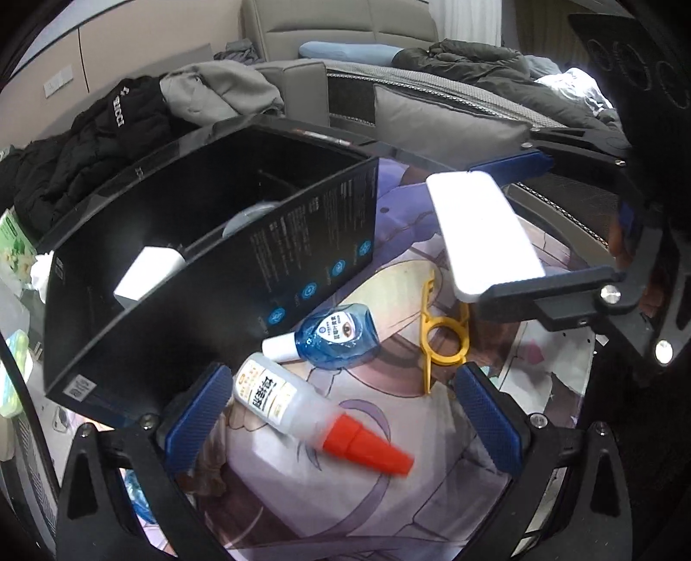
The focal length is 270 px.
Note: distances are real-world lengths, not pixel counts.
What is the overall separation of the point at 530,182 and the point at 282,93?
2.719ft

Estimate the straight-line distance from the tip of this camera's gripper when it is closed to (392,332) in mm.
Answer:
30

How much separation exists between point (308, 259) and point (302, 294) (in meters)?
0.02

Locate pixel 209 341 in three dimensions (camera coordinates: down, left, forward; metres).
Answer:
(0.023, 0.056, 0.100)

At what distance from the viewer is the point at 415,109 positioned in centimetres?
58.4

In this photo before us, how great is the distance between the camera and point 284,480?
0.305 feet

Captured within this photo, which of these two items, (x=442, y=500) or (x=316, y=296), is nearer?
(x=442, y=500)

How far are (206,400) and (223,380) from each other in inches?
0.63

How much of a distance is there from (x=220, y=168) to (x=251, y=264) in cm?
12.0

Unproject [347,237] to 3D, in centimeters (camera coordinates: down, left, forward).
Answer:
(-2.5, -0.2, 13.4)

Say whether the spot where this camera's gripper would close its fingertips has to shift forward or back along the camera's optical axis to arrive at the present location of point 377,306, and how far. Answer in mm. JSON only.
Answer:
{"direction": "forward", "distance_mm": 20}

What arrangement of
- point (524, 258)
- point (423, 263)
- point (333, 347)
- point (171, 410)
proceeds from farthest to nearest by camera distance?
point (423, 263), point (333, 347), point (524, 258), point (171, 410)

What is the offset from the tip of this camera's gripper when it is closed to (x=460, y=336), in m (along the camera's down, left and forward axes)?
(-0.008, -0.063, 0.001)

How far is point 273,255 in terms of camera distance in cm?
10.2

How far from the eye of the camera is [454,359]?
0.12 metres

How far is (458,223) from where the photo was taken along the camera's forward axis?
11.0 cm

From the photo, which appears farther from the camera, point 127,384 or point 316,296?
point 316,296

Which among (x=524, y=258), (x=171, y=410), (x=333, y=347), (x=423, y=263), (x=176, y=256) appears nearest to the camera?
(x=171, y=410)

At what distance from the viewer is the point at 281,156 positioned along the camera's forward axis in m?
0.16

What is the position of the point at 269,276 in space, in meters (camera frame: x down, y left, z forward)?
(-0.004, 0.031, 0.107)

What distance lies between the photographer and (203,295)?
3.35 inches

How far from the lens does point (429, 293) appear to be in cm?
15.5

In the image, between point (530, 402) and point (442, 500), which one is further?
point (530, 402)

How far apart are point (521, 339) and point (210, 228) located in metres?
0.23

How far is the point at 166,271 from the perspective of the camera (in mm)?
135

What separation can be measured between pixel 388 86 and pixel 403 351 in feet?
3.12

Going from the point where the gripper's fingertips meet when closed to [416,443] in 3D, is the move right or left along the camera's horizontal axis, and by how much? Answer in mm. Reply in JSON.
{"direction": "right", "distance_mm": 33}
